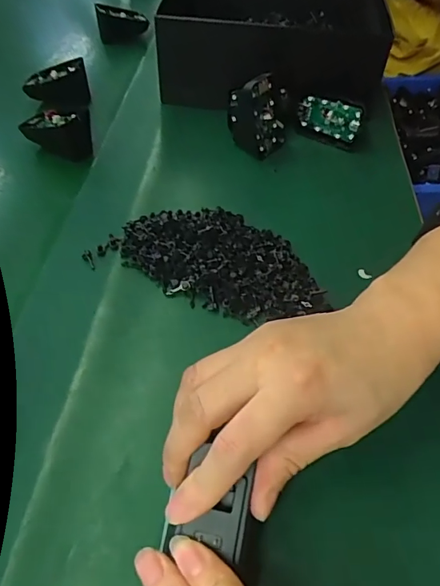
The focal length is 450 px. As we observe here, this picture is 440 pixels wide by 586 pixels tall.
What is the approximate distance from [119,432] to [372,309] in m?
0.155

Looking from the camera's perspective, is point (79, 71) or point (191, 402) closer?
point (191, 402)

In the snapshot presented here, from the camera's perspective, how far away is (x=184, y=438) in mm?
209

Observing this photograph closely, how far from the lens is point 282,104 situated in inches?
17.51

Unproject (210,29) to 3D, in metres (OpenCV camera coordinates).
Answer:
(-0.009, -0.249, 0.428)

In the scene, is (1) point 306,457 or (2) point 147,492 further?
(2) point 147,492

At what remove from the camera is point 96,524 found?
22.8cm

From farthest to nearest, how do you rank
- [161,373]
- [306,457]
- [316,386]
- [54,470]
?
[161,373] > [54,470] > [306,457] > [316,386]

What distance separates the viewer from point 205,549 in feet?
0.636

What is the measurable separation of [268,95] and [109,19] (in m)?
0.295

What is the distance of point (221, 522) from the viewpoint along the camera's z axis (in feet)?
0.661

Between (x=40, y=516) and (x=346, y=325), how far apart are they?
0.584 feet

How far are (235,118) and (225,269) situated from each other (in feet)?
0.661

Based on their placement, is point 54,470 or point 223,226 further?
point 223,226

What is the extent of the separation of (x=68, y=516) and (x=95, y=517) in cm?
1.3

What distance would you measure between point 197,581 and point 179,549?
0.015 m

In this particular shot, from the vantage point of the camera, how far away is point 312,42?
0.455 m

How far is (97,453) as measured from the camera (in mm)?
247

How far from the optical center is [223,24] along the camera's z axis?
42.2 cm

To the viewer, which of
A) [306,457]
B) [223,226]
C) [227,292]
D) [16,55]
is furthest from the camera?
[16,55]

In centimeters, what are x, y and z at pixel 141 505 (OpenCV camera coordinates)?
(-4.1, 11.0, 23.5)

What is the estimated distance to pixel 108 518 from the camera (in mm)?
230

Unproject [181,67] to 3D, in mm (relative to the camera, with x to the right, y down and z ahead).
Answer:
(-41, -238, 477)
